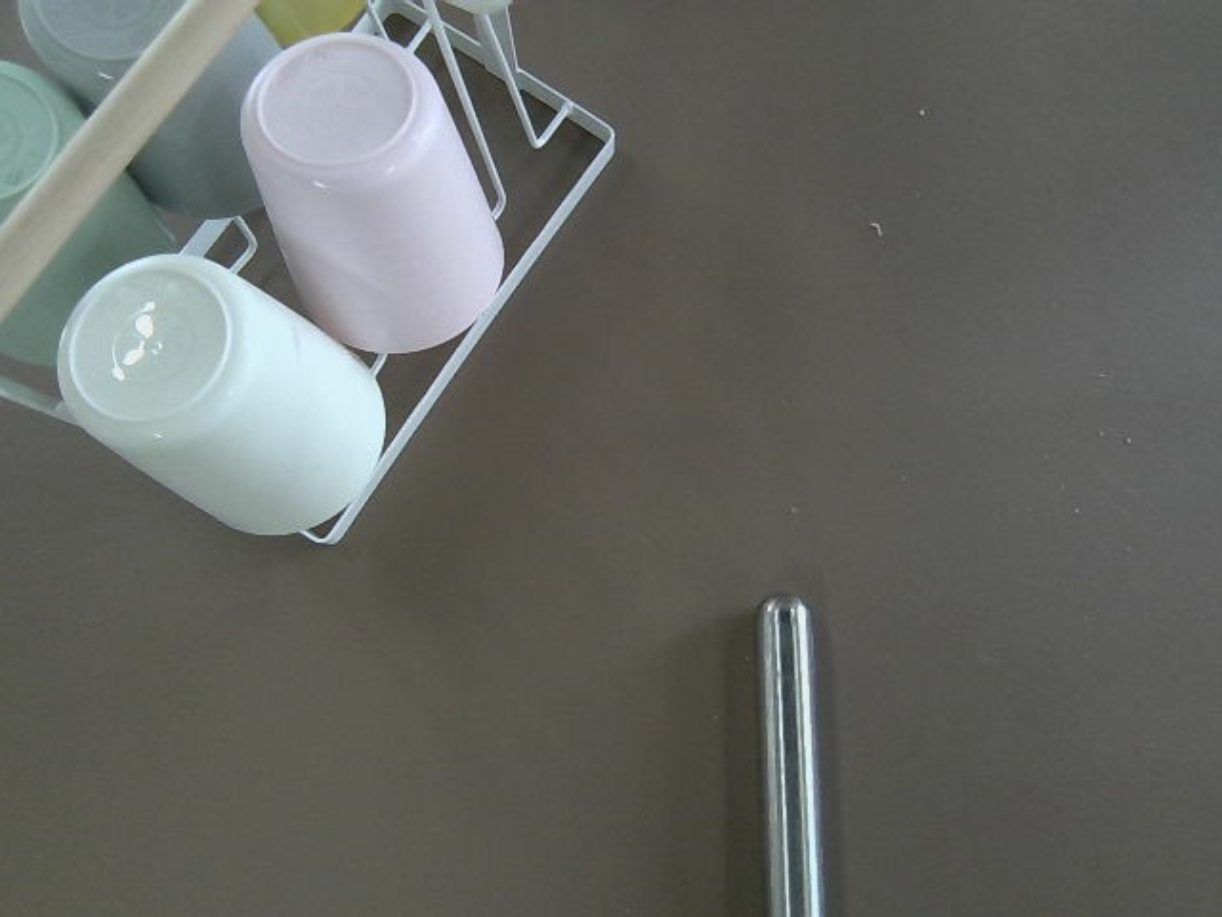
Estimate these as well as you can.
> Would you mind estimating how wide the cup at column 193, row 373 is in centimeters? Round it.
Approximately 6 cm.
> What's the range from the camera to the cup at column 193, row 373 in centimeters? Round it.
Approximately 24 cm.
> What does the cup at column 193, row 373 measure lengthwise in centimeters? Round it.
Approximately 10 cm.
